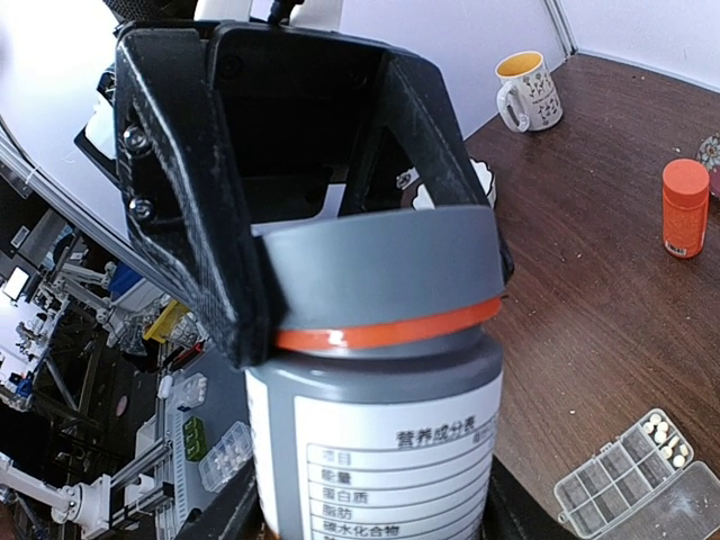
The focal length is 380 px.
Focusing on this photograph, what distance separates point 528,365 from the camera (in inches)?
15.36

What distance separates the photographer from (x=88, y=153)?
13.52 inches

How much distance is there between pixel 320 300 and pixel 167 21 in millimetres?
95

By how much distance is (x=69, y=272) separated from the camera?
3.340 feet

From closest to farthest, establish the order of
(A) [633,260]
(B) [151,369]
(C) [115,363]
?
(A) [633,260]
(B) [151,369]
(C) [115,363]

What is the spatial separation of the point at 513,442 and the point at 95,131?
1.815ft

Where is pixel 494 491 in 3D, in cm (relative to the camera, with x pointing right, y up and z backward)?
(2.8, -4.9, -7.1)

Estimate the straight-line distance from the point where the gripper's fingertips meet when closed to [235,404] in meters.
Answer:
0.62

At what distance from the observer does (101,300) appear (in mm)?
1111

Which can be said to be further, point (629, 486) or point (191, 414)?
point (191, 414)

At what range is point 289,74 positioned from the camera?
100 mm

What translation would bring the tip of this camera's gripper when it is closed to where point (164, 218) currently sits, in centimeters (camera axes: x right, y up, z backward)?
(-5.8, 6.8, -0.5)

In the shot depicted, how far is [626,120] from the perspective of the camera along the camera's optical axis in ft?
1.60

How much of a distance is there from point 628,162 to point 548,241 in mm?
181

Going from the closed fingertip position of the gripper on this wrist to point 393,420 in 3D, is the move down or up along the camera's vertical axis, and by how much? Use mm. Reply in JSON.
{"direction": "up", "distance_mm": 32}

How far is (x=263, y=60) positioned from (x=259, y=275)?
0.228ft

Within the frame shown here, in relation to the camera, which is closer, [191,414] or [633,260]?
[633,260]

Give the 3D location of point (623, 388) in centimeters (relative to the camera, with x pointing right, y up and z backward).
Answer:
(25.9, -12.1, -30.9)

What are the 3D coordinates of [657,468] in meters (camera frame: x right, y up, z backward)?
(0.264, -0.182, -0.241)

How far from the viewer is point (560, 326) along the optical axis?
0.39 m

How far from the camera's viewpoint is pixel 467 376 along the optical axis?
57 millimetres

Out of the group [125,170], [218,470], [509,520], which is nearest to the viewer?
[509,520]

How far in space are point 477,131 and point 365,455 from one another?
0.74 m

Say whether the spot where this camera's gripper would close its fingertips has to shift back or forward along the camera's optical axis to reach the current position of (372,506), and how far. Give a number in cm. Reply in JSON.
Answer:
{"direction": "back", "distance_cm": 3.9}

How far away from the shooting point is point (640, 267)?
1.197ft

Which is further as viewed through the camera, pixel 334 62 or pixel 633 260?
pixel 633 260

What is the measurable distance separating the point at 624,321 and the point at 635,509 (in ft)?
0.65
